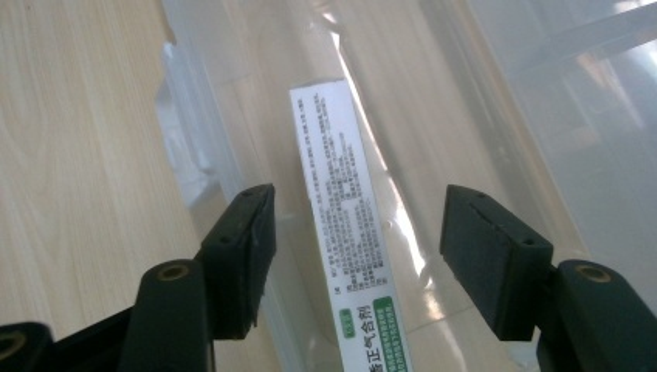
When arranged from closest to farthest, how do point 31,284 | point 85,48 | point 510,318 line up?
1. point 510,318
2. point 31,284
3. point 85,48

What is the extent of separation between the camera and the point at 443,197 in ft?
0.777

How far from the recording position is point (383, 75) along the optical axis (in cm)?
25.0

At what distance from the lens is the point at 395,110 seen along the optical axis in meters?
0.246

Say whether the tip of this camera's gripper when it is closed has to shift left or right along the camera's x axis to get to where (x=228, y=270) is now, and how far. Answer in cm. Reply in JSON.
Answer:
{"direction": "left", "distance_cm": 3.0}

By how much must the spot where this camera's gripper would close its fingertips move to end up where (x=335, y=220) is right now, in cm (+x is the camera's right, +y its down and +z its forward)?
(-0.6, 0.8, 2.6)

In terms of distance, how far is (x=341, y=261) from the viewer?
13.7 centimetres

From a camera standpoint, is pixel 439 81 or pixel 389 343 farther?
pixel 439 81

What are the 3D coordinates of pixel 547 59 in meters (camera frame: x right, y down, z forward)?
(0.165, -0.095, 0.252)

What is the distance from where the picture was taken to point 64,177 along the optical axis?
0.237 metres

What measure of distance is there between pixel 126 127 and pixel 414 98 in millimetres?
211

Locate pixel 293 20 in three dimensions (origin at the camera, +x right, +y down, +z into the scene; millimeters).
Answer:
(-26, -126, 256)

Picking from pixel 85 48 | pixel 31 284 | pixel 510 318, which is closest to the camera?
pixel 510 318

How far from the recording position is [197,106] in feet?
0.463

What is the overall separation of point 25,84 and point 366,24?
0.258 m

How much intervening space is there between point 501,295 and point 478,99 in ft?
0.680

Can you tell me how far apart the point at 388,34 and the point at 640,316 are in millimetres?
242

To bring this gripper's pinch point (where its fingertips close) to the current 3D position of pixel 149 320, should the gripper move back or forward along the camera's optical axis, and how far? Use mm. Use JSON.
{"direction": "back", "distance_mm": 59}

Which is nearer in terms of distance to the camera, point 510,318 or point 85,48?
point 510,318

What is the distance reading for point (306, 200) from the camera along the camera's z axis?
0.235m

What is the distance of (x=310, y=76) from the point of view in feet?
0.819

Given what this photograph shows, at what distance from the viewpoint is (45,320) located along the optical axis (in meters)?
0.222

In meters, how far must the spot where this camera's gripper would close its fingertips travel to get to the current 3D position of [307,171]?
0.037

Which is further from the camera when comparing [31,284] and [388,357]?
[31,284]

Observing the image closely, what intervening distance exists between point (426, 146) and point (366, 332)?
5.90 inches

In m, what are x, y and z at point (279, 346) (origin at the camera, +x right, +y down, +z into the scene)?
(-0.031, 0.105, 0.219)

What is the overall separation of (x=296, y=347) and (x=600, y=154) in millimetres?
254
